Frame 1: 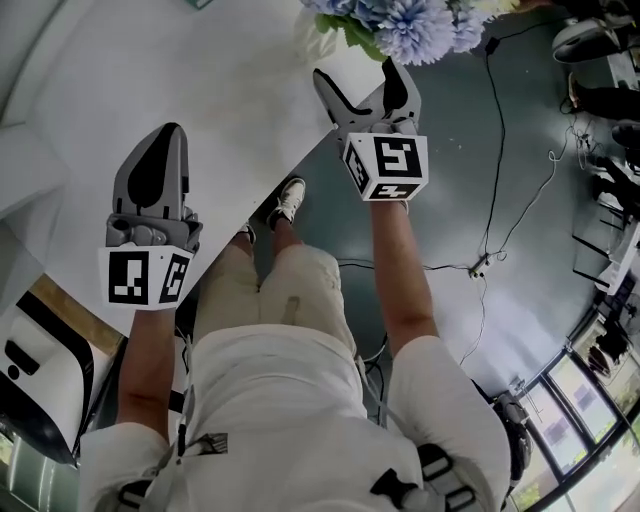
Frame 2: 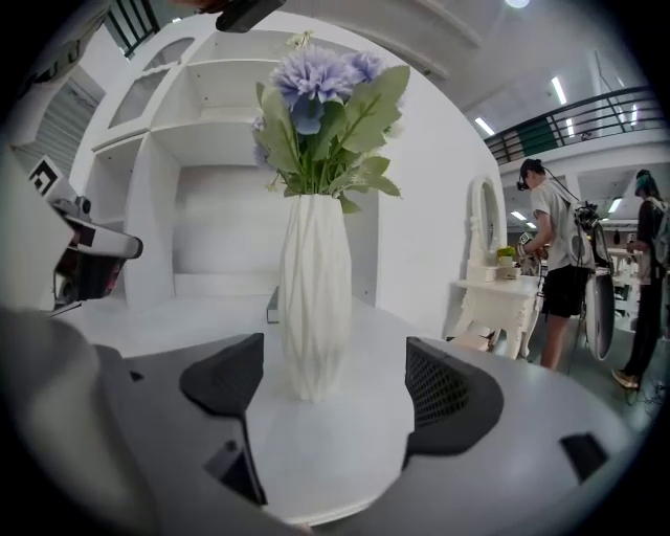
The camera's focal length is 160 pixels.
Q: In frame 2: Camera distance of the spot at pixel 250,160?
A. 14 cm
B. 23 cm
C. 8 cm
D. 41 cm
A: D
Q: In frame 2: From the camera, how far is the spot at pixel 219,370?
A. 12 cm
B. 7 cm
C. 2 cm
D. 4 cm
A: D
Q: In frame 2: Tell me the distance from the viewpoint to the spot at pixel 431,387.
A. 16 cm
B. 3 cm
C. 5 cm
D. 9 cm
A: C
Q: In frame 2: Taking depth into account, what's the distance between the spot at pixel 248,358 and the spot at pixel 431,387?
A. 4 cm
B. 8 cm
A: B
